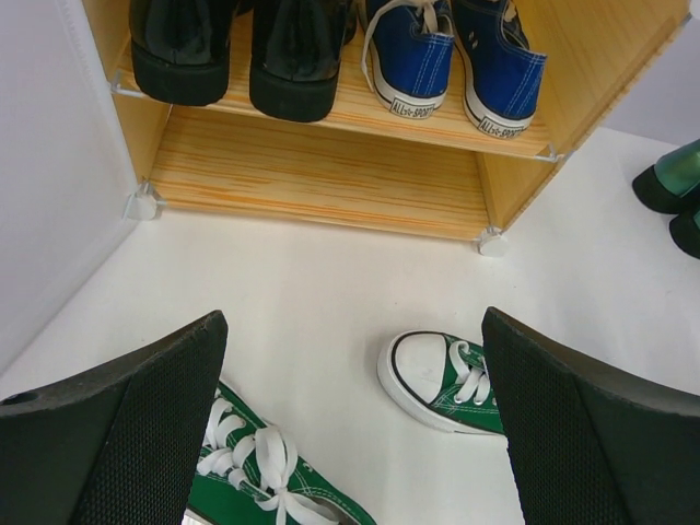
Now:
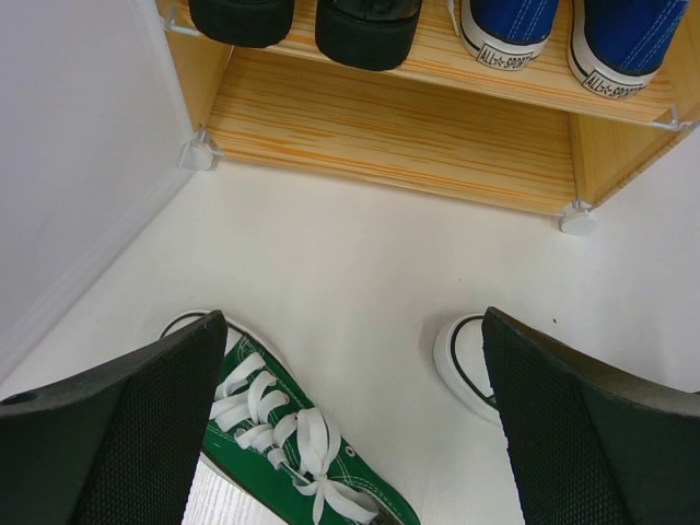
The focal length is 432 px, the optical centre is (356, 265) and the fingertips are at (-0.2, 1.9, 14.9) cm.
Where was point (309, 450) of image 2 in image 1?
[268, 466]
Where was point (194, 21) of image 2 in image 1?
[138, 84]
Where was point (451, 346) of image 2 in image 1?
[391, 360]
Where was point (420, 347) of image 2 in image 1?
[365, 364]
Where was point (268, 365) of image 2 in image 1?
[222, 393]
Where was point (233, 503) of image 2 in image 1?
out of view
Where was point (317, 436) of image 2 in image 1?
[276, 452]
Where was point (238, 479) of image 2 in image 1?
[197, 508]
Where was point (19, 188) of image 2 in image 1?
out of view
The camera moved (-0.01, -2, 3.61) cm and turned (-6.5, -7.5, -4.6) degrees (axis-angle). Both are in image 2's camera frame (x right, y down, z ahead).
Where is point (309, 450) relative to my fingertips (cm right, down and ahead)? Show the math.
Same point in image 1: (268, 466)
Lens distortion: small
Without the rotation = (268, 466) rotated by (6.5, 7.5, 4.6) degrees = (315, 401)
Parallax in y = 401 − 450 = -49 px
Pixels from centre = 401 − 265 = 136 px
Depth = (focal length × move down − pixels from centre × move ahead) ÷ parallax = (432 × (-2) − 136 × 3.61) ÷ (-49) = (-864 − 490.96) ÷ (-49) = -1354.96 ÷ (-49) = 27.7 cm
Right of the camera = (x − centre x) × depth ÷ focal length = (309 − 356) × 27.7 ÷ 432 = -3.0 cm
Down from the camera = (y − centre y) × depth ÷ focal length = (450 − 265) × 27.7 ÷ 432 = 11.9 cm
From the fingertips = (right, down, depth) − fingertips = (-3.0, 11.9, 27.7) − (-0.2, 1.9, 14.9) = (-2.8, 10.0, 12.8) cm
Between the fingers? no
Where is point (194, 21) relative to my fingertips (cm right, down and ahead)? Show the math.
Same point in image 1: (138, 84)
Lens distortion: small, but the point shifts too little to triangulate reliably
Depth ≈ 29.6 cm
Right of the camera ≈ -11.3 cm
Down from the camera ≈ -16.9 cm
From the fingertips = (right, down, depth) − fingertips = (-11.3, -16.9, 29.6) − (-0.2, 1.9, 14.9) = (-11.1, -18.8, 14.7) cm
Between the fingers? no
